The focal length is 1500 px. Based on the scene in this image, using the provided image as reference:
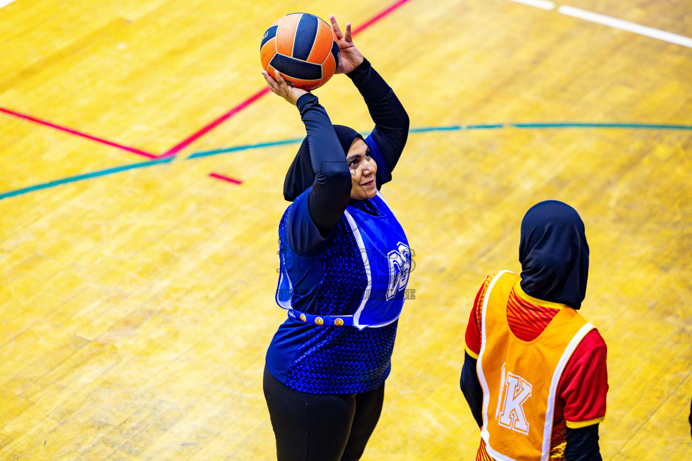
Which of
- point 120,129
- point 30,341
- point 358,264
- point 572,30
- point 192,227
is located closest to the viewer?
point 358,264

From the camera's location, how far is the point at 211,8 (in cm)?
1527

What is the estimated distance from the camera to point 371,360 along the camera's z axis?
529 cm

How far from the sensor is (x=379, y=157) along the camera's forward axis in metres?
5.68

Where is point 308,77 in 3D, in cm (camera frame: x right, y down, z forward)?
(-14, -57, 557)

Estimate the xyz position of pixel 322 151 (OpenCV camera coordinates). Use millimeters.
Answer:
(-73, -247, 4723)

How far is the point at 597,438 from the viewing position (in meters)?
4.40

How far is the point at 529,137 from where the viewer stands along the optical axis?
11641mm

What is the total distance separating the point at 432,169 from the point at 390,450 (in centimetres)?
410

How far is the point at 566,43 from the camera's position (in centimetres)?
1398

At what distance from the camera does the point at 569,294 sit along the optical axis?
445 cm

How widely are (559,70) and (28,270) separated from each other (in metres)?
5.71

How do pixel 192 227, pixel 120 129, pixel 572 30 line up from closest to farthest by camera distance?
1. pixel 192 227
2. pixel 120 129
3. pixel 572 30

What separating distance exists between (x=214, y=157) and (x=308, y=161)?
6.31 m

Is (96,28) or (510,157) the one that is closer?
(510,157)

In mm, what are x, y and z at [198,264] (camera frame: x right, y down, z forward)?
(-925, 217, 9461)

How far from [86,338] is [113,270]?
99 cm

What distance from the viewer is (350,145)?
5.28 meters

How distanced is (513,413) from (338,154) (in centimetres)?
98

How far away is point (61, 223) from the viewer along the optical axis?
1010cm

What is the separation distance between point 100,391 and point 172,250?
1.99 m

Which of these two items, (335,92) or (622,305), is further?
(335,92)

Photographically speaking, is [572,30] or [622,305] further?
[572,30]
